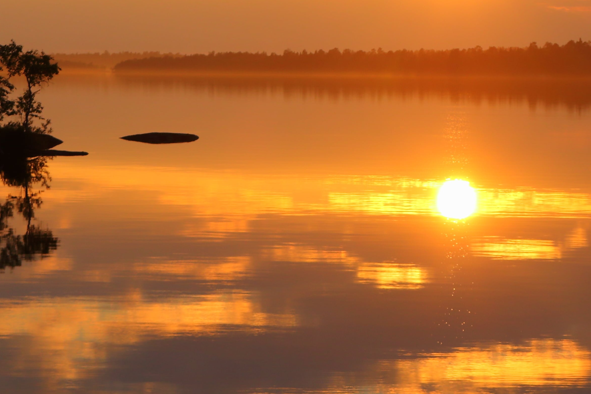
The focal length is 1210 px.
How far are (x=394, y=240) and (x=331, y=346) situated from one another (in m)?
19.2

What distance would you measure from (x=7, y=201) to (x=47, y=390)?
4228 centimetres

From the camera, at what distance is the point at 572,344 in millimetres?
28519

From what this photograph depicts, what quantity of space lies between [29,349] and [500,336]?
11.2 m

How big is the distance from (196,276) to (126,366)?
1217 cm

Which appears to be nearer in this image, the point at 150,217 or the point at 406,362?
the point at 406,362

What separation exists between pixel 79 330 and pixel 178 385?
22.0ft

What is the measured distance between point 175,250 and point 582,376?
72.5ft

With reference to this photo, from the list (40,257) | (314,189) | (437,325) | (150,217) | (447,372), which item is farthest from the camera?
(314,189)

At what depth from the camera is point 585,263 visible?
40.5m

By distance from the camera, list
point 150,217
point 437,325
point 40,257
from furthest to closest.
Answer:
point 150,217, point 40,257, point 437,325

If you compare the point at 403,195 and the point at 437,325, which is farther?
the point at 403,195

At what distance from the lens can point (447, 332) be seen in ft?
98.1

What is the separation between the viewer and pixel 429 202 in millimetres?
60844

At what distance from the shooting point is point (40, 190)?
7125cm

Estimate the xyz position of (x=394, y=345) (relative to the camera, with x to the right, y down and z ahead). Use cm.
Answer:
(236, 351, 2857)

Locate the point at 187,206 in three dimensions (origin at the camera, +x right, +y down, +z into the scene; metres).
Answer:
(-5.28, 0.45, 60.05)

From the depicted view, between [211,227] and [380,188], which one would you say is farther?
[380,188]

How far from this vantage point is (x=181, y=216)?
183ft

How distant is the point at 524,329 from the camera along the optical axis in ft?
99.2

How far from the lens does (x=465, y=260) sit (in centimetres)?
4132

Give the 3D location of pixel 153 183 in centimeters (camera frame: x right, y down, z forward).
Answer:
(-838, -82, 7251)

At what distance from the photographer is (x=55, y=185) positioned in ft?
245
